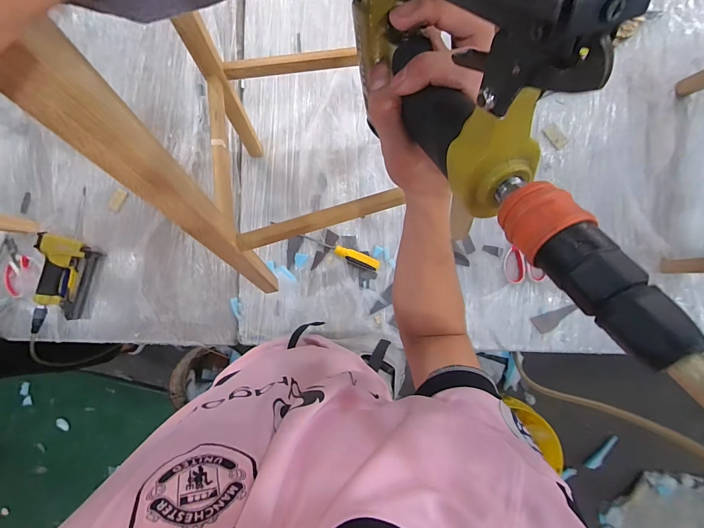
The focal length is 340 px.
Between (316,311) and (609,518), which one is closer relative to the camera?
(316,311)

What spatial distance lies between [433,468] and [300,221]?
0.38 meters

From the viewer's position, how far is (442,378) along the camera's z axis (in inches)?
13.64

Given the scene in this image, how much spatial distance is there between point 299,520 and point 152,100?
1.01 m

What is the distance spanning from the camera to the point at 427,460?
0.25 m

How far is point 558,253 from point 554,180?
0.84m

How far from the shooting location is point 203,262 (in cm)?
85.4

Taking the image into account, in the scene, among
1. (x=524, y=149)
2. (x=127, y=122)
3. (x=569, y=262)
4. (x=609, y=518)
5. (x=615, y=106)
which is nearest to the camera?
(x=569, y=262)

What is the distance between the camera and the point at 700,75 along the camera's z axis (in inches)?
29.52

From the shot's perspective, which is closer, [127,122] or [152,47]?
[127,122]

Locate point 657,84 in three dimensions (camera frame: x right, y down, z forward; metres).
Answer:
(0.720, -0.423, 0.803)

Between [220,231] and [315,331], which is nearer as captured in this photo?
[220,231]

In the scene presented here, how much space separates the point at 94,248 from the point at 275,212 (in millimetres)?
477

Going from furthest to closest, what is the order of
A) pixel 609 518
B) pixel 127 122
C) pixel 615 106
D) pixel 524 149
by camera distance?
pixel 609 518
pixel 615 106
pixel 127 122
pixel 524 149

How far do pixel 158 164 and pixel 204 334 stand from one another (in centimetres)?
61.7

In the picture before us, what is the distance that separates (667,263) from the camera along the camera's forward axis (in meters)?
0.78

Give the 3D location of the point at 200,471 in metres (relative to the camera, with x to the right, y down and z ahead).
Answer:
(-0.097, 0.133, 0.218)

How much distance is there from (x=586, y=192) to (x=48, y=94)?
0.94 metres

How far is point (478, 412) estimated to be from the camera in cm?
30.4

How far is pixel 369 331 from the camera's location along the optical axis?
84.0 cm

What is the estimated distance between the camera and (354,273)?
0.83 meters

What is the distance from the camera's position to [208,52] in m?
0.58

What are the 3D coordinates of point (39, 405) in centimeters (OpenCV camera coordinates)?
(-134.2, 60.9, 146.3)
